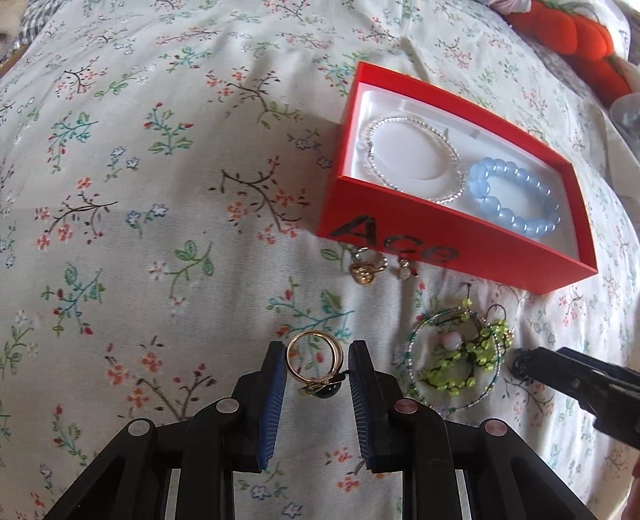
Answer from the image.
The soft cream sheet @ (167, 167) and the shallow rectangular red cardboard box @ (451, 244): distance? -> Approximately 0.167 m.
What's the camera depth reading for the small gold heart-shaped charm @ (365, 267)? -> The camera is 0.164 m from the small gold heart-shaped charm @ (365, 267).
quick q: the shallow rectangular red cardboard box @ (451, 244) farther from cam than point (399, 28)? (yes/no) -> no
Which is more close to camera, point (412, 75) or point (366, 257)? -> Point (366, 257), it seems.
